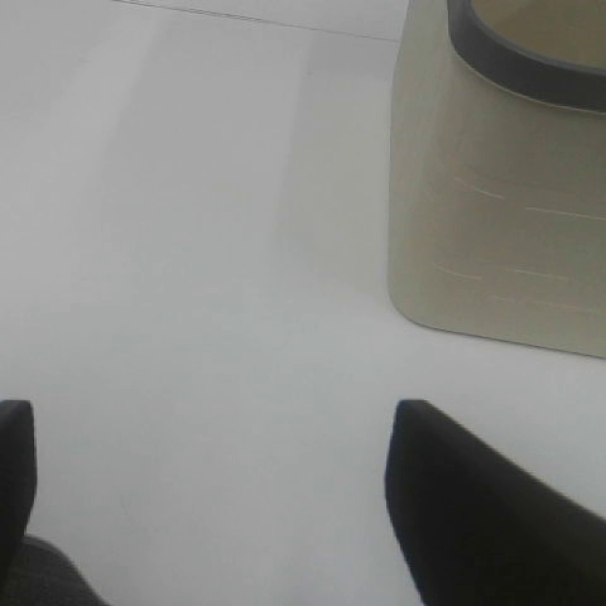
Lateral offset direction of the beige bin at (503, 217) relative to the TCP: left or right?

Going by the photo, right.

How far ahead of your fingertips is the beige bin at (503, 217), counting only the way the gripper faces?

Around 22.0 centimeters forward.

